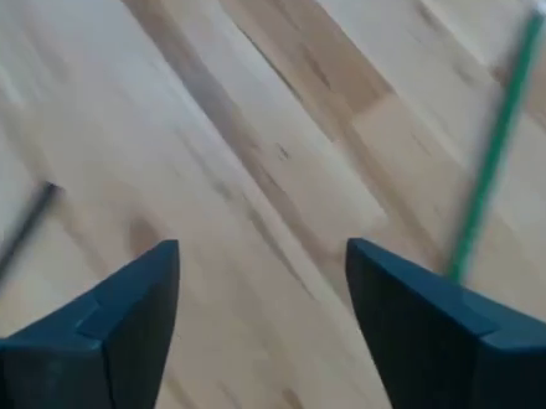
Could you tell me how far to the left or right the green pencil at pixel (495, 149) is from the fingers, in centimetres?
Right: 12.3 centimetres.
